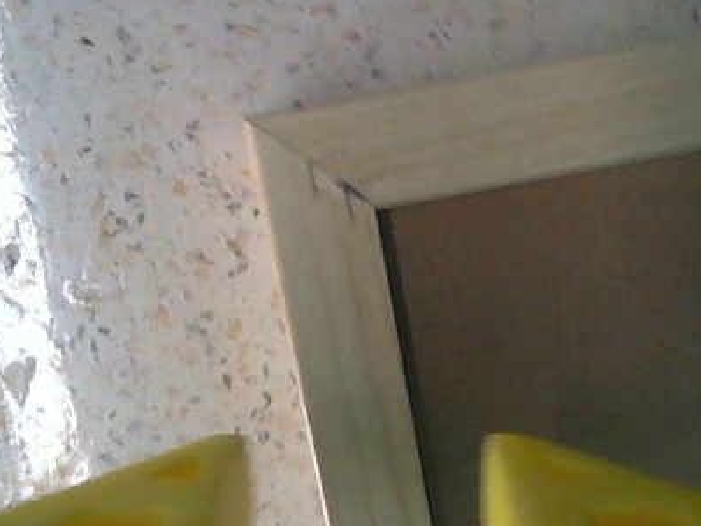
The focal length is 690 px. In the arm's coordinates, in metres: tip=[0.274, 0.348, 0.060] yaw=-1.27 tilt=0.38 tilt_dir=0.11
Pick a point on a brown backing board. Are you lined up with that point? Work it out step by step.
Brown backing board: pixel (673, 324)
Where the gripper would land: (349, 365)
Gap right in the picture ≈ 0.067 m
Gap up in the picture ≈ 0.007 m
Picture right, in the arm's axes = (cos(yaw), sin(yaw)) = (cos(-1.27), sin(-1.27)) = (0.296, -0.955)
Picture up, in the arm's axes = (-sin(yaw), cos(yaw)) = (0.955, 0.296)
Move = gap right × picture right + gap up × picture up = 0.067 × (0.296, -0.955) + 0.007 × (0.955, 0.296) = (0.027, -0.062) m
New position = tip + move = (0.274, 0.348) + (0.027, -0.062) = (0.301, 0.286) m
Length of the move = √(0.027² + (-0.062)²) = 0.068 m
Lined up (within 0.02 m)? 0.068 ≥ 0.02, so no
